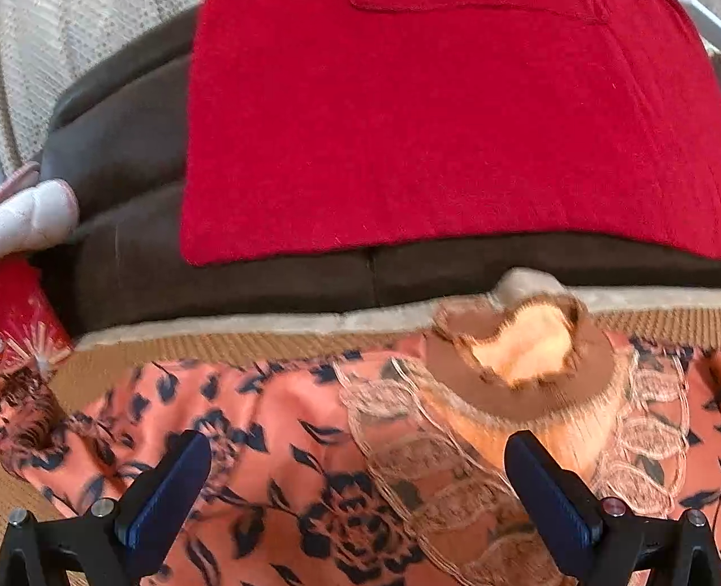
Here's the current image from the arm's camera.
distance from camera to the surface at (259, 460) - 18.1 cm
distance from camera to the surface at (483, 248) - 33.6 cm
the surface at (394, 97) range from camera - 32.2 cm
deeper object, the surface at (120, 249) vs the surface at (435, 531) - the surface at (120, 249)
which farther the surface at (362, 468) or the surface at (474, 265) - the surface at (474, 265)
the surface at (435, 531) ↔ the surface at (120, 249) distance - 48.7 cm
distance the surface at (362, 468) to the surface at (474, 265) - 23.8 cm
